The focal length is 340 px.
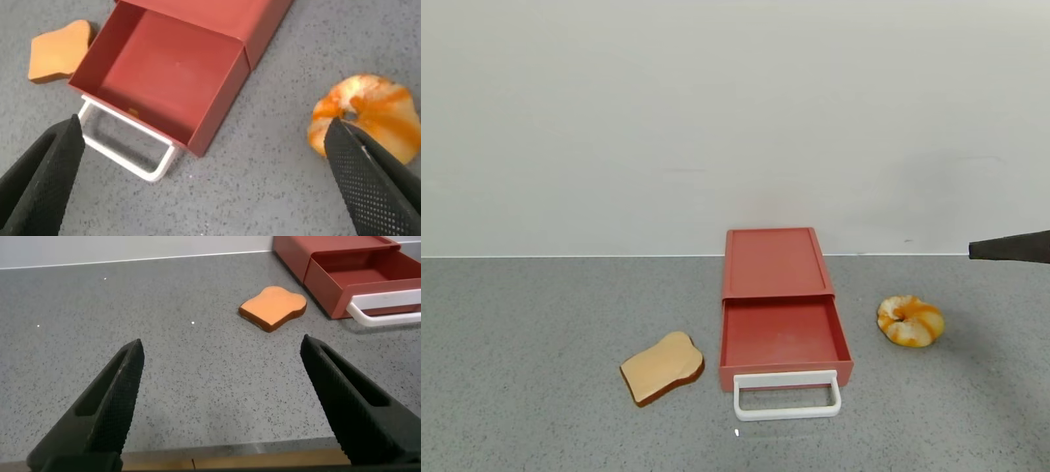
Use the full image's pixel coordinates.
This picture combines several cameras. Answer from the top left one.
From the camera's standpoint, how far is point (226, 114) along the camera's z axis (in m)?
0.434

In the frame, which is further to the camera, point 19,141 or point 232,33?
point 19,141

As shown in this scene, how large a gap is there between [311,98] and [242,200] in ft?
0.478

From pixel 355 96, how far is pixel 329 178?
0.307 ft

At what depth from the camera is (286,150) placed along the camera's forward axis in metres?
0.401

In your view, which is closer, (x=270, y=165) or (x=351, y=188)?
(x=351, y=188)

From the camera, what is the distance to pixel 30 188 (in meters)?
0.081

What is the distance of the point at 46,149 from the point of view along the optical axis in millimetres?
96

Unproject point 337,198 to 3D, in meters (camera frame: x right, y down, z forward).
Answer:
(0.136, 0.087, 0.370)

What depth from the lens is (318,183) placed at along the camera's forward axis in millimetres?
380

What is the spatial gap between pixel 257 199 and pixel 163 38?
263 mm

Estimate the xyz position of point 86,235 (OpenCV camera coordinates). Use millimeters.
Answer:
(-163, 155, 421)

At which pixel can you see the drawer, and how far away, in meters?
(192, 36), 0.478 meters

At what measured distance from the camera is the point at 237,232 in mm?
380

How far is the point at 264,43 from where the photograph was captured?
1.415 feet

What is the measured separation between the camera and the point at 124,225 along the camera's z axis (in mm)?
414

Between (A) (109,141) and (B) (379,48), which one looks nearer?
(B) (379,48)

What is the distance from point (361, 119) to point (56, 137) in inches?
12.99
